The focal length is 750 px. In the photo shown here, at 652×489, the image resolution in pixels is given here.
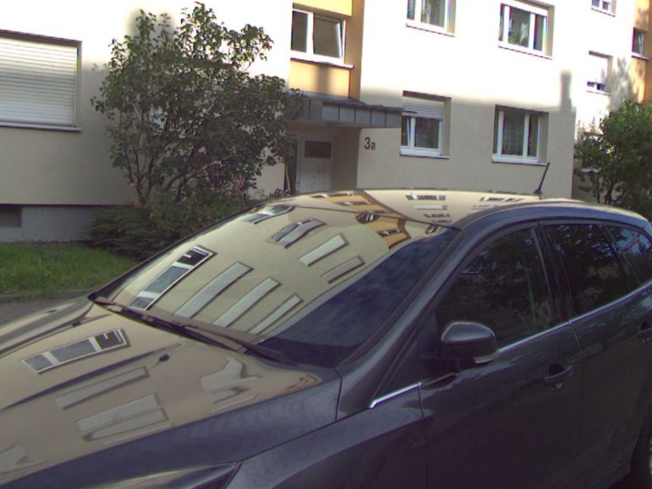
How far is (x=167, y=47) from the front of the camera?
402 inches

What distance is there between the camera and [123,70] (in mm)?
10070

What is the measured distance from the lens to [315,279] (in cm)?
416

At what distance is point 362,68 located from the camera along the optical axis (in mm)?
15790

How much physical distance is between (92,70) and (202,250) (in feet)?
29.3

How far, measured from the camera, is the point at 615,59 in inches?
1118

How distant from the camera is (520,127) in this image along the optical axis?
826 inches

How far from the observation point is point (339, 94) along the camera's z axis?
51.7 feet

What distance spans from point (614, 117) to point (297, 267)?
74.3 feet

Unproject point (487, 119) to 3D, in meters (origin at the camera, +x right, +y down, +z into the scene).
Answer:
(3.89, -2.96, 18.90)

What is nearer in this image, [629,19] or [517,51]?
[517,51]

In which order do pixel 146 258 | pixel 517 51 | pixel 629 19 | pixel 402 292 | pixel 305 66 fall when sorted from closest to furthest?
1. pixel 146 258
2. pixel 402 292
3. pixel 305 66
4. pixel 517 51
5. pixel 629 19

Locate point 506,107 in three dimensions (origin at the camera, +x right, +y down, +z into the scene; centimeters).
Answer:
(453, -339, 1981)

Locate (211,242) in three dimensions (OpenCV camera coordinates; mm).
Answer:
(-548, -11, 3489)

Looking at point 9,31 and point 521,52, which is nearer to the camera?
point 9,31

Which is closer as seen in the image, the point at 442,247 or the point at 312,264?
the point at 442,247

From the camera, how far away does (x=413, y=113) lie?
17.5m

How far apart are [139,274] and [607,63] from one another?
91.8ft

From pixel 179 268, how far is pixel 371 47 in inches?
517

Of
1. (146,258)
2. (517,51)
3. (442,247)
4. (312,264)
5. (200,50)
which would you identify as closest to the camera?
(442,247)

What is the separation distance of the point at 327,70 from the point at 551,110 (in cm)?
808

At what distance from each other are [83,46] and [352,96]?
6.41m

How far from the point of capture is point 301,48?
1509cm
